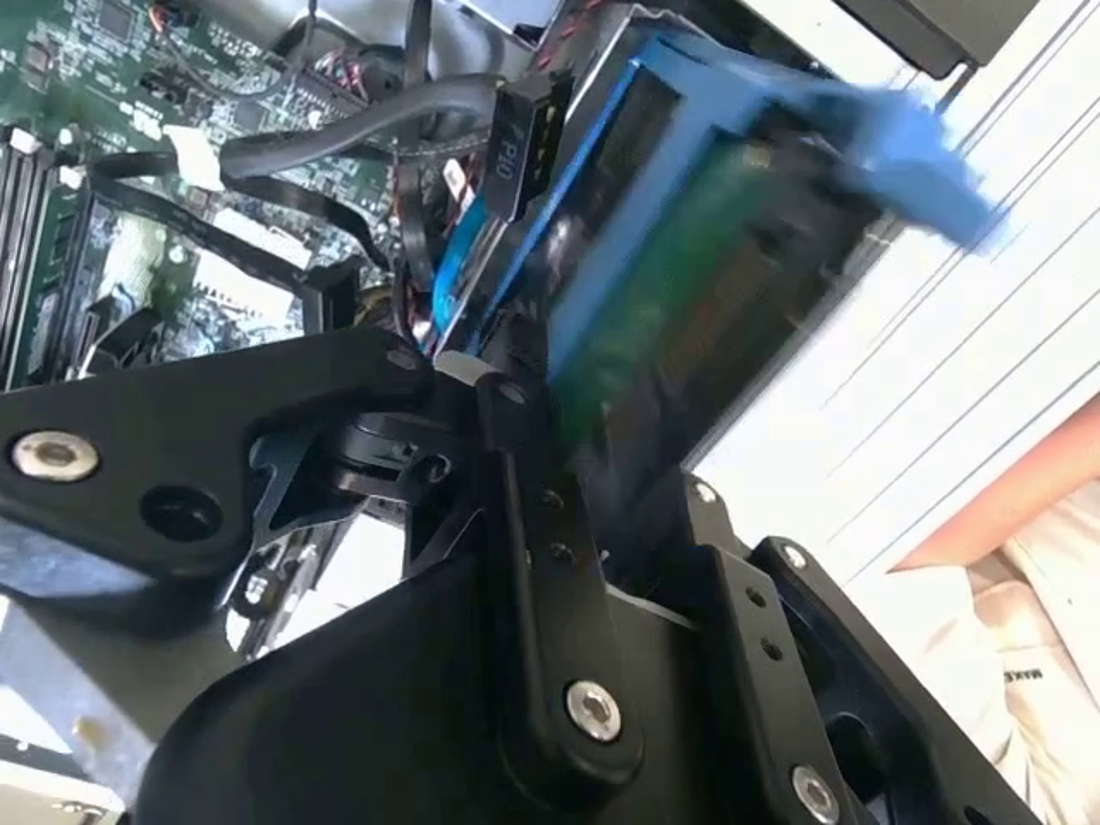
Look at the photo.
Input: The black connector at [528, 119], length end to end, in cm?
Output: 2.4
